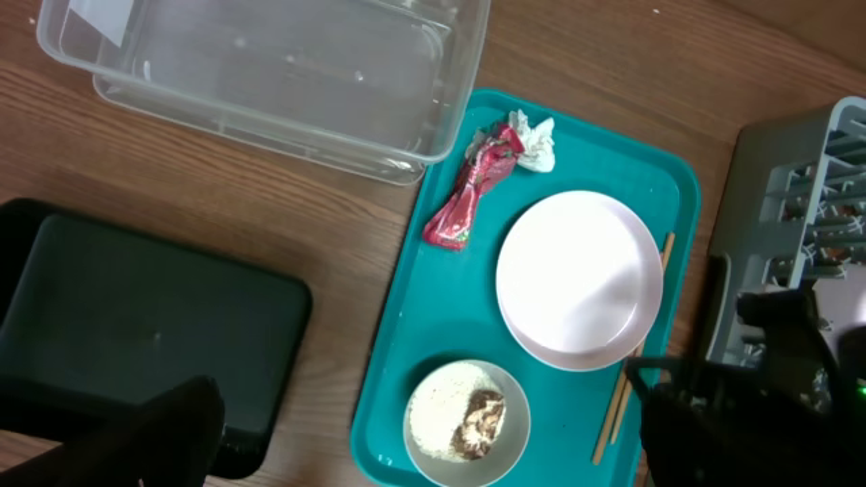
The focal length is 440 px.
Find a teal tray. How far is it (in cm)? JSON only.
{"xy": [443, 325], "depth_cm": 45.2}
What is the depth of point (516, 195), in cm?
46.9
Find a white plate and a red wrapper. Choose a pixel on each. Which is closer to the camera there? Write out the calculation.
White plate: at (578, 269), depth ≈ 47.5 cm
Red wrapper: at (489, 167), depth ≈ 42.4 cm
Comparison: 42.4 < 47.5
Answer: red wrapper
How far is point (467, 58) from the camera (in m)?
0.373
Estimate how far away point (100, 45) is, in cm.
38.2
